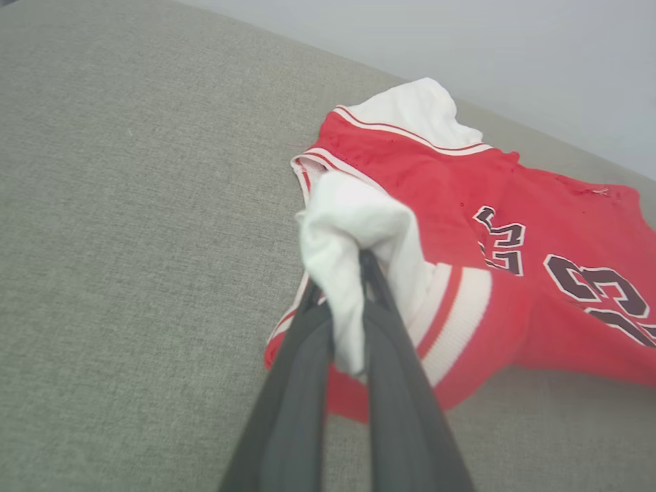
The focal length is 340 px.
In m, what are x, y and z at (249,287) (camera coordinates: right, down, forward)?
(-0.045, 0.024, 0.203)

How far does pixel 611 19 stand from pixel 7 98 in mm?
772

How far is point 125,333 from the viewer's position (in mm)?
177

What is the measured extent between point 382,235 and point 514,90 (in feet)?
2.229

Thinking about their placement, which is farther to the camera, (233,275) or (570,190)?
(570,190)

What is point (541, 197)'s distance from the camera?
31.7cm

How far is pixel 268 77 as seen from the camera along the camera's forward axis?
33.0 cm

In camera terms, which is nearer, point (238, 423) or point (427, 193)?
point (238, 423)

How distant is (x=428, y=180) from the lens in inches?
10.76

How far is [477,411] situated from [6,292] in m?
0.264

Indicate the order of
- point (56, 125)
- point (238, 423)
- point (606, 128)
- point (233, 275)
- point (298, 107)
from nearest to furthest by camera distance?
point (238, 423)
point (233, 275)
point (56, 125)
point (298, 107)
point (606, 128)

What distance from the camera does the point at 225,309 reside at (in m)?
0.193

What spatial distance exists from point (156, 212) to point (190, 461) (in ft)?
0.455

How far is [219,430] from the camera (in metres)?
0.168

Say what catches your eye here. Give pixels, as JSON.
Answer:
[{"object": "garment", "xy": [541, 273]}]

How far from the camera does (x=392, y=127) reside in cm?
31.3

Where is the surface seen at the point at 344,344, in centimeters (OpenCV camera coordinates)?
(0.4, 2.2, 7.5)

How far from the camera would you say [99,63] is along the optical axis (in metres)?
0.286
